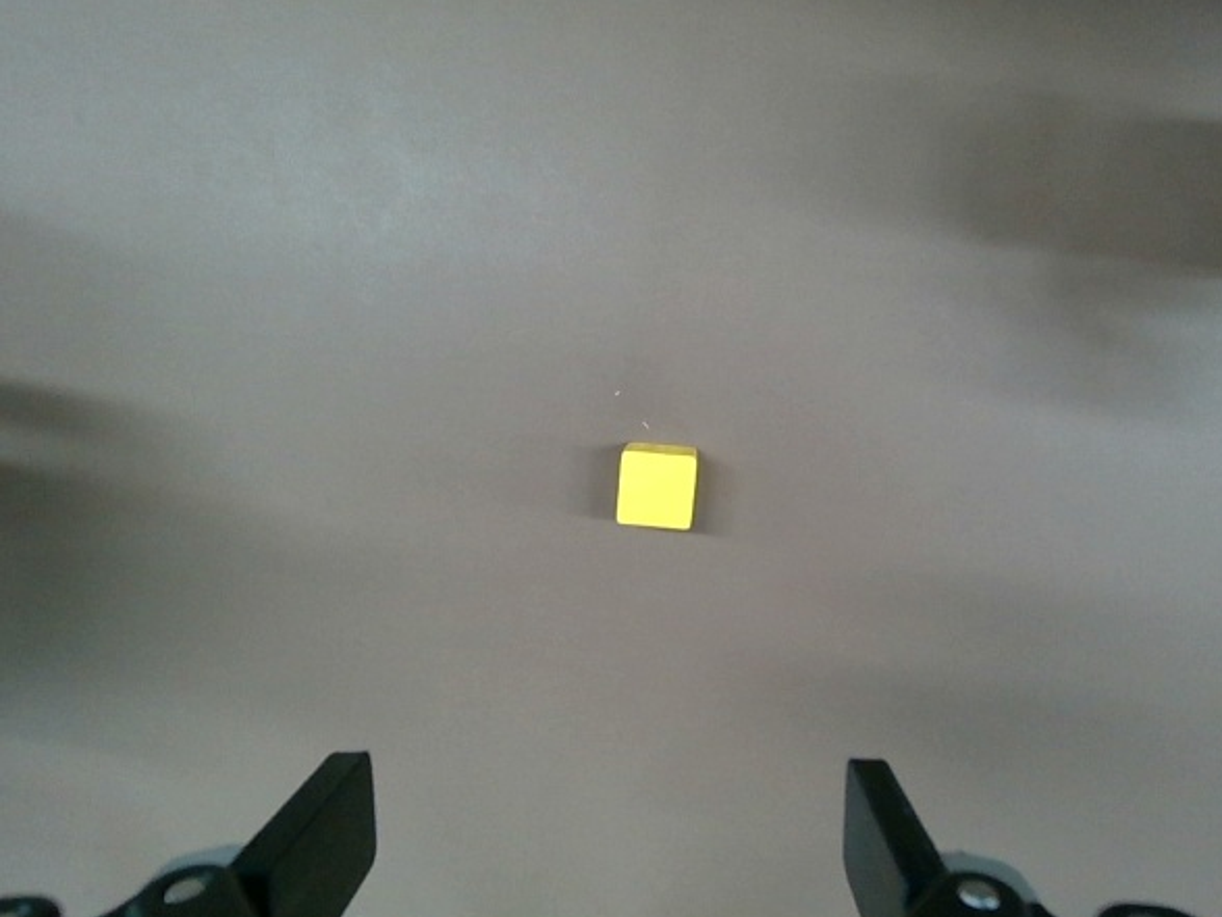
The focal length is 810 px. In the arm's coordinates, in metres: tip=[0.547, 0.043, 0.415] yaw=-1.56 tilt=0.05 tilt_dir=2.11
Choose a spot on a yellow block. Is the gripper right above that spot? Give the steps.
Yellow block: at (657, 473)
Where the gripper would land: (674, 495)
Offset right in the image ~ -0.011 m
Offset up in the image ~ 0.015 m
Image right, in the arm's axes = (cos(yaw), sin(yaw)) = (cos(-1.56), sin(-1.56)) = (0.011, -1.000)
Image up, in the arm's axes = (-sin(yaw), cos(yaw)) = (1.000, 0.011)
Move = offset right * image right + offset up * image up = -0.011 * (0.011, -1.000) + 0.015 * (1.000, 0.011) = (0.015, 0.011) m
New position = tip + move = (0.547, 0.043) + (0.015, 0.011) = (0.562, 0.054) m
Length of the move = sqrt(0.015**2 + 0.011**2) = 0.019 m
Lined up (within 0.02 m)? 0.019 < 0.02, so yes
